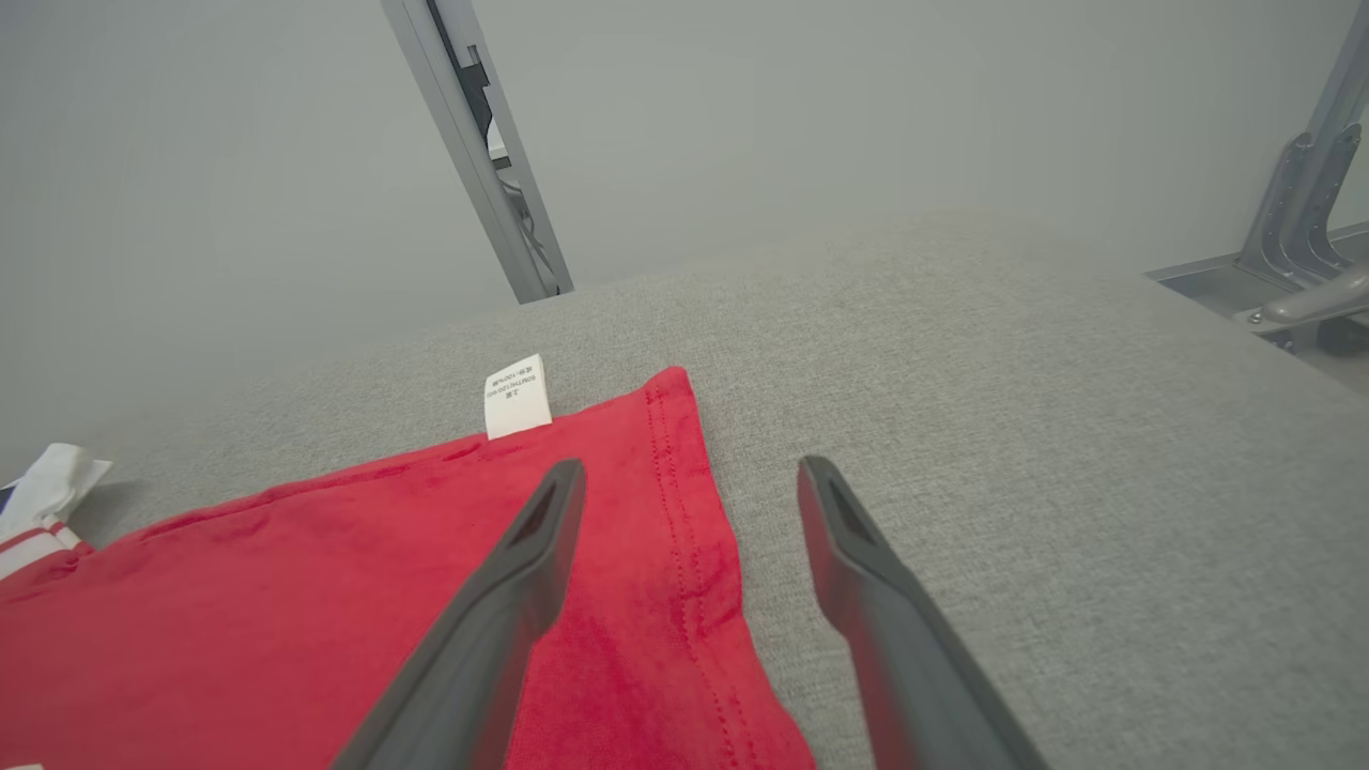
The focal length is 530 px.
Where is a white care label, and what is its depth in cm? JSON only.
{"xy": [516, 386], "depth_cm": 21.0}
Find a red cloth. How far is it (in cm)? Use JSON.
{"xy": [206, 645], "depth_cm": 16.0}
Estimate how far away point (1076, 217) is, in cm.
64.0
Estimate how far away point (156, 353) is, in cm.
60.8
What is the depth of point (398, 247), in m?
0.579
